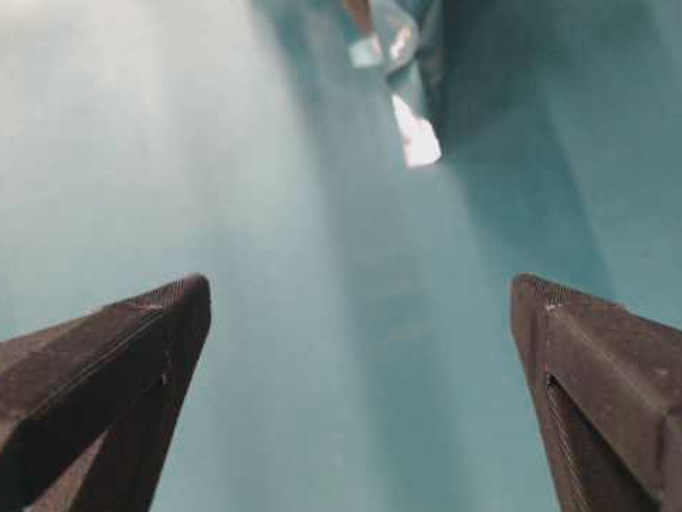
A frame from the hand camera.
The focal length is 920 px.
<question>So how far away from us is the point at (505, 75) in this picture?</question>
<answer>0.406 m</answer>
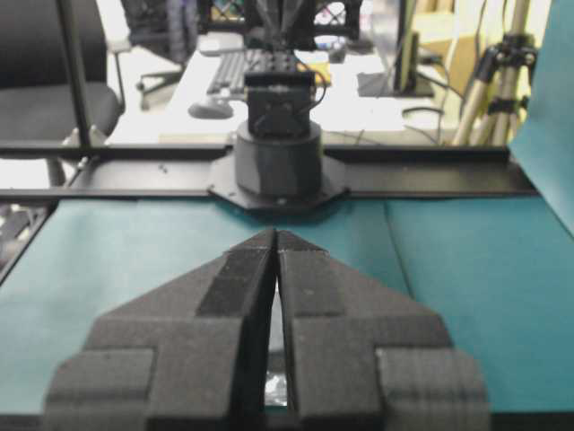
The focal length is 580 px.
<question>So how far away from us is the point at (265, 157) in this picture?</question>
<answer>0.772 m</answer>
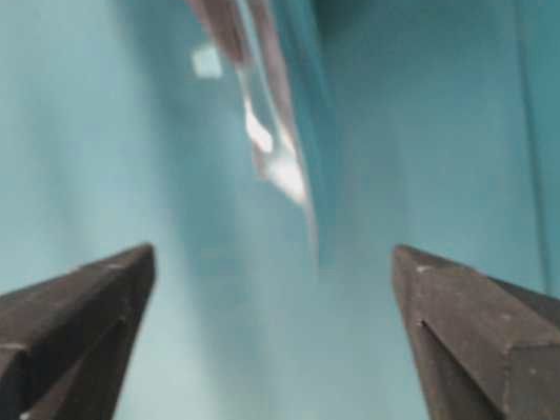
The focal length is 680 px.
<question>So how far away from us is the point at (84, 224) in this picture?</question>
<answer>0.355 m</answer>
